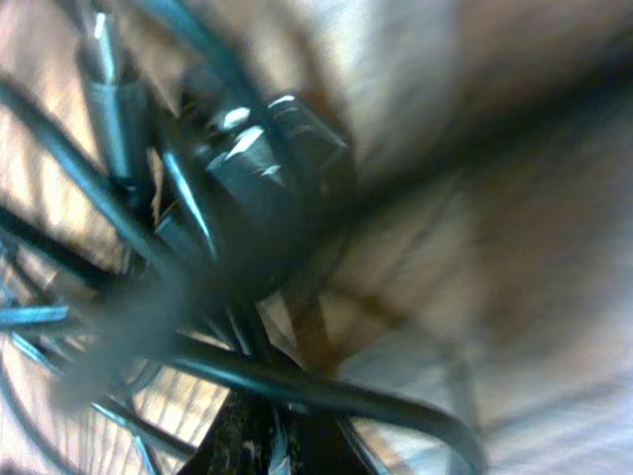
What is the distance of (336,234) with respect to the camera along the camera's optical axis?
8.1cm

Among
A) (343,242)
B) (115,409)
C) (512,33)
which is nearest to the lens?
(512,33)

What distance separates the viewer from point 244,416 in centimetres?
7.2

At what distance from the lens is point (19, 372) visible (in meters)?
0.191

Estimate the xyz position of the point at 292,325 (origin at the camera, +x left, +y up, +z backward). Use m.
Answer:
(0.006, -0.020, -0.097)

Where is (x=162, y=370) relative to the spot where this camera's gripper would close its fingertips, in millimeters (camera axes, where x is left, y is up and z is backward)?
(40, -6, -33)

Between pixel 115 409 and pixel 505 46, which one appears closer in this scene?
pixel 505 46

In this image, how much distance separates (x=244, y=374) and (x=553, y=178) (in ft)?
0.211

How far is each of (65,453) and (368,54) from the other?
0.795ft

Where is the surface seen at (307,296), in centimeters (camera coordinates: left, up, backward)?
(0.2, -1.2, -9.1)

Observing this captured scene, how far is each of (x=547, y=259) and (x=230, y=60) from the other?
0.061 m

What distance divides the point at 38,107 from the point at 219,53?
0.197 ft

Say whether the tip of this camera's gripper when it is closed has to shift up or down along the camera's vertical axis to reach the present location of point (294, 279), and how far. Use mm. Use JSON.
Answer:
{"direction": "up", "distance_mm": 26}

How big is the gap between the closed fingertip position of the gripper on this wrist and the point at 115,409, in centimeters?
9.4

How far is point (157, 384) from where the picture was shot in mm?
133

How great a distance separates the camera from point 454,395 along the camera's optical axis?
3.43 inches

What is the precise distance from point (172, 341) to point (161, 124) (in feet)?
0.150

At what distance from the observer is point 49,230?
4.90 inches

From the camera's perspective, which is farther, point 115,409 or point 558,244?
point 115,409

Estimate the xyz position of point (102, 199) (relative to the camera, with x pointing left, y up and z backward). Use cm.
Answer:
(4.8, 0.8, -9.2)

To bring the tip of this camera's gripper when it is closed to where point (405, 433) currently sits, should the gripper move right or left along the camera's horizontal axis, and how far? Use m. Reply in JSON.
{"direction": "right", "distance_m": 0.026}

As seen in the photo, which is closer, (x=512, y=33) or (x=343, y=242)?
(x=512, y=33)

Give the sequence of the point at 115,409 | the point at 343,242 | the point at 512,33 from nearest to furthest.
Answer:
the point at 512,33
the point at 343,242
the point at 115,409

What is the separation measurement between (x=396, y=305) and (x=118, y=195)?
6.2cm

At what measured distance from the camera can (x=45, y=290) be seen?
0.130 metres

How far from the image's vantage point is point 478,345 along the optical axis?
0.261 ft

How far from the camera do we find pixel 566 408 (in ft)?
0.255
